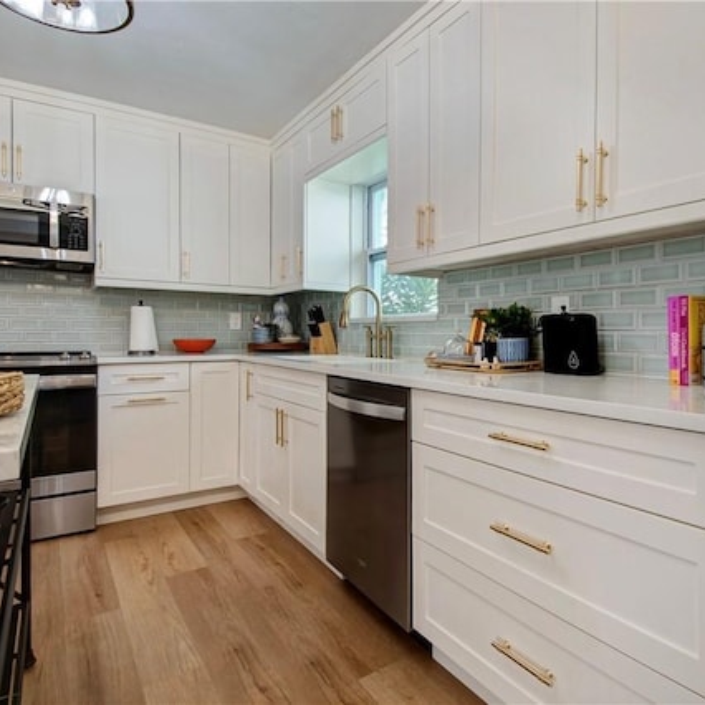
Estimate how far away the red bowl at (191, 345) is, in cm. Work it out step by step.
Edge pixels: (172, 343), (216, 343)
Actual span ≈ 30.0 cm
Apparent span = 216 - 172 = 44 px
Focal length ≈ 500 px
Depth = focal length · actual span / apparent span = 500 · 30.0 / 44 = 340.9 cm
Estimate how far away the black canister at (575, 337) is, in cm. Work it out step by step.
Edge pixels: (564, 307), (564, 374)
Actual span ≈ 22.7 cm
Apparent span = 374 - 307 = 67 px
Depth = focal length · actual span / apparent span = 500 · 22.7 / 67 = 169.4 cm
